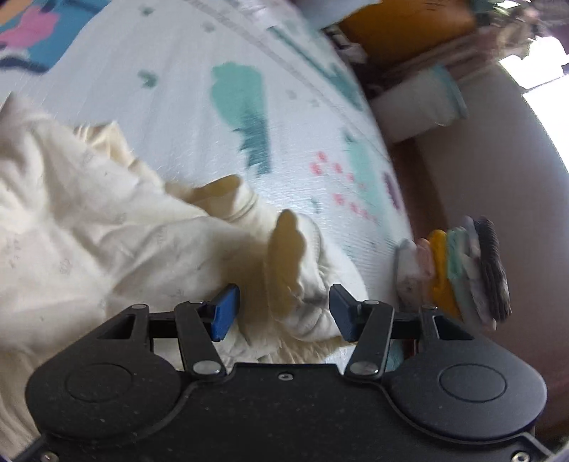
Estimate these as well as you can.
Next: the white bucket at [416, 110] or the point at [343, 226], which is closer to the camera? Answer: the point at [343, 226]
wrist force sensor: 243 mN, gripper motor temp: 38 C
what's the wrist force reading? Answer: 243 mN
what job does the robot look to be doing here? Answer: handling or folding cloth
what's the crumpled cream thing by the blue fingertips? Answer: It's a piece of cream-coloured fabric, possibly a garment.
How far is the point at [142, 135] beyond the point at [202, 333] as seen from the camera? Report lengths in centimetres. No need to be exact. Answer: about 12 cm
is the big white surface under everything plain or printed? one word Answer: Printed
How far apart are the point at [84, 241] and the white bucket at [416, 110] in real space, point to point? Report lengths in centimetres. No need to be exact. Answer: about 139 cm
